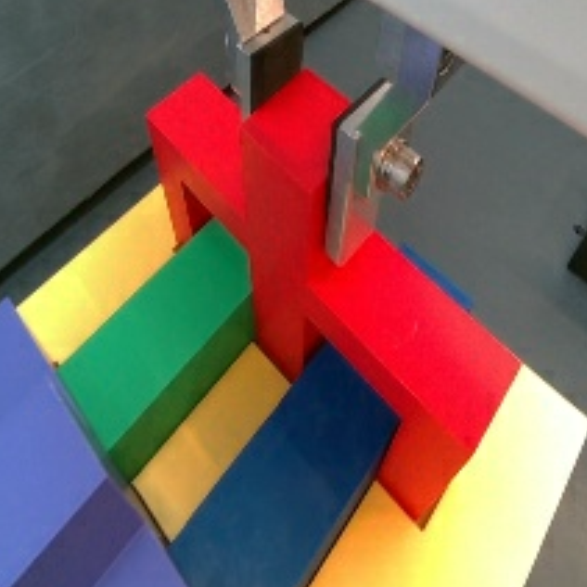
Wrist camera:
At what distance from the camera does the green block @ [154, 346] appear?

about 17.6 cm

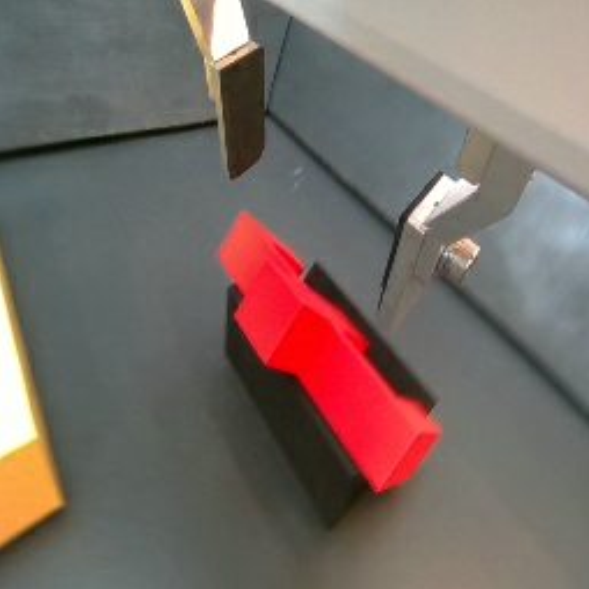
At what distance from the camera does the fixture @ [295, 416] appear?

about 20.9 cm

